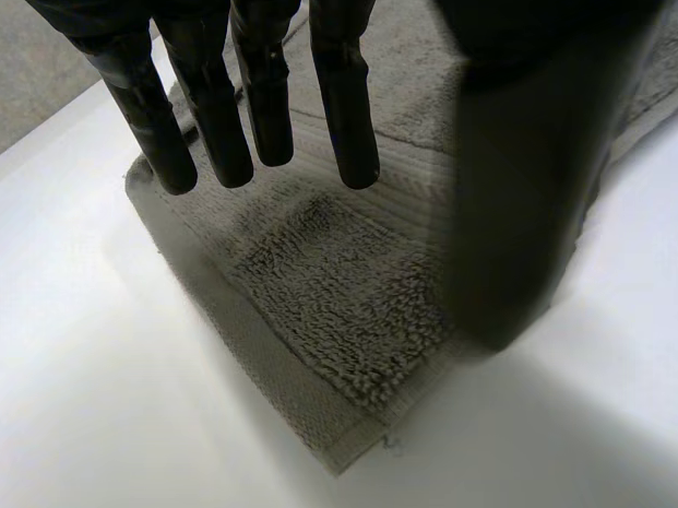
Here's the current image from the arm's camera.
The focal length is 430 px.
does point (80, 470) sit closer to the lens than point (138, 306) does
yes
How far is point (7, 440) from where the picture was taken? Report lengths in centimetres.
17.9
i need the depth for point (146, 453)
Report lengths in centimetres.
14.7
